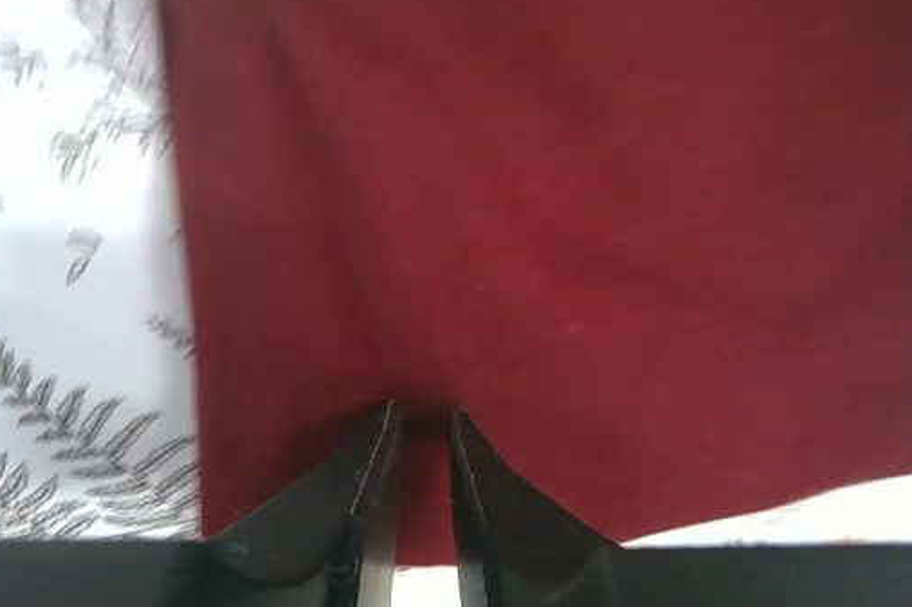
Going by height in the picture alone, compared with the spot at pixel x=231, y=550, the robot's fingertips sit higher.
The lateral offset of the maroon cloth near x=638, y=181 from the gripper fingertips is 45 millimetres right.
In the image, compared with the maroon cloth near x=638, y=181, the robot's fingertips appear lower.
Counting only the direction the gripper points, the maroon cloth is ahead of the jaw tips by 37 millimetres.
